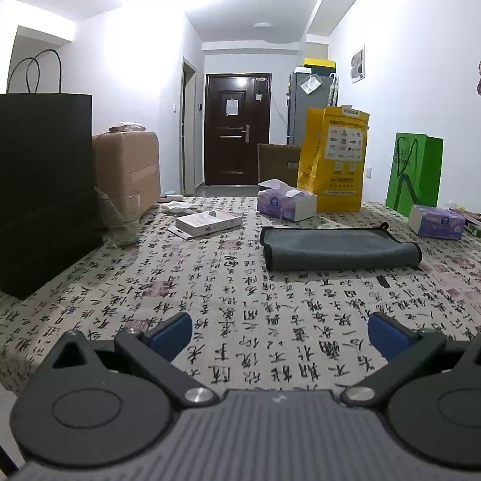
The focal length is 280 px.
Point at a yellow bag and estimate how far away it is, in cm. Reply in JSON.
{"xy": [334, 145], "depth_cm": 69.7}
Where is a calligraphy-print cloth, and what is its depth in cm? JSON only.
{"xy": [266, 329], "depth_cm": 30.8}
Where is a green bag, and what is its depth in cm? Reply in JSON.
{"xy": [414, 179], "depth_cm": 76.2}
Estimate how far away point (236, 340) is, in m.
0.29
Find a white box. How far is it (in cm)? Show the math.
Pixel: (213, 221)
Opposite edges: (177, 228), (241, 215)
Size in the image = sqrt((241 - 177)**2 + (228 - 215)**2) = 65 px
True size ~ 15.2 cm
Depth = focal length * true size / size in the image = 280 * 15.2 / 65 = 65.5 cm
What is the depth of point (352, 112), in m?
0.67
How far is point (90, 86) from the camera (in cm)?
187.1
